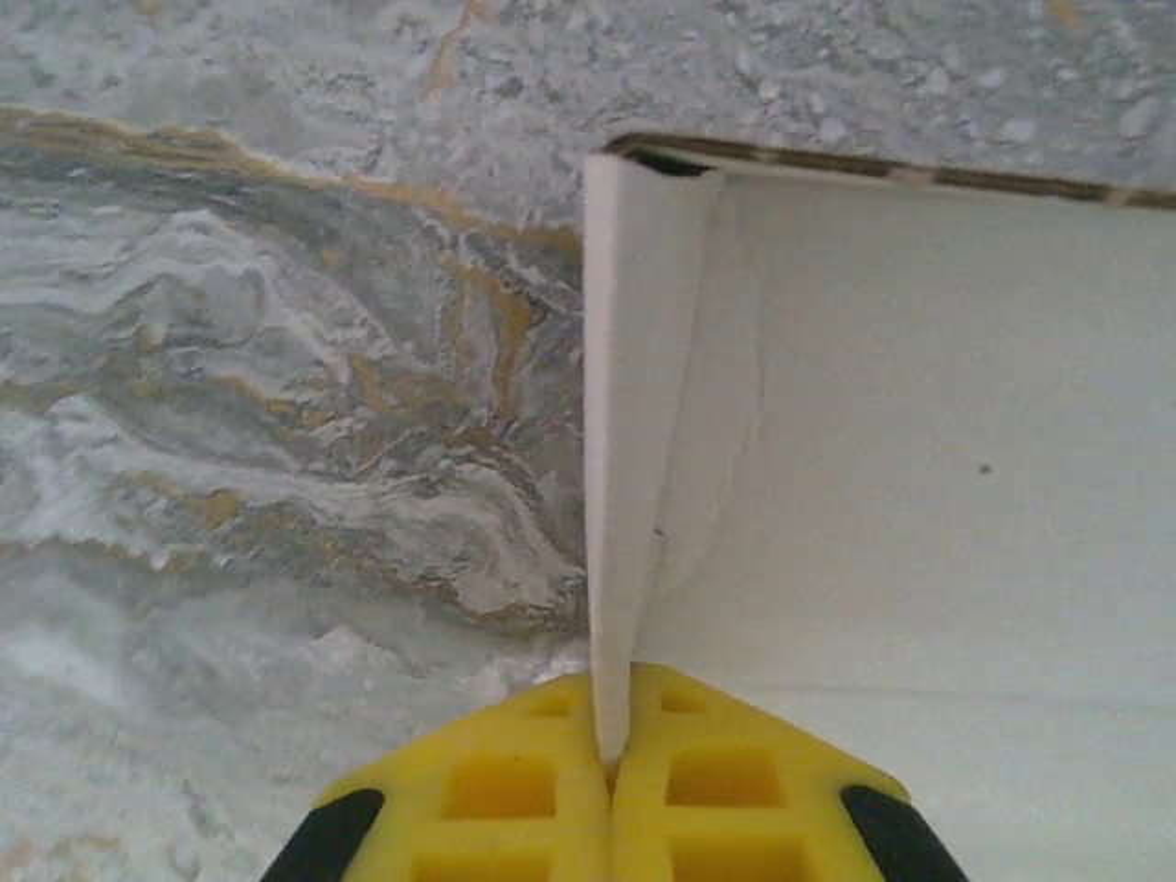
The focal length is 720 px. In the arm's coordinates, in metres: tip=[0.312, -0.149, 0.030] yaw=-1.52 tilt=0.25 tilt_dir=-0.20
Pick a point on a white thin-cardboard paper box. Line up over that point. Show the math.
White thin-cardboard paper box: pixel (879, 384)
Where the gripper would land: (599, 650)
Error right in the image ≈ 0.038 m
Error up in the image ≈ 0.041 m
Image right, in the arm's axes = (cos(yaw), sin(yaw)) = (cos(-1.52), sin(-1.52)) = (0.051, -0.999)
Image up, in the arm's axes = (-sin(yaw), cos(yaw)) = (0.999, 0.051)
Move = error right · image right + error up · image up = 0.038 · (0.051, -0.999) + 0.041 · (0.999, 0.051) = (0.043, -0.036) m
New position = tip + move = (0.312, -0.149) + (0.043, -0.036) = (0.355, -0.185) m
Distance to move = √(0.043² + (-0.036)²) = 0.056 m
Already lined up (within 0.02 m)? 0.056 ≥ 0.02, so no
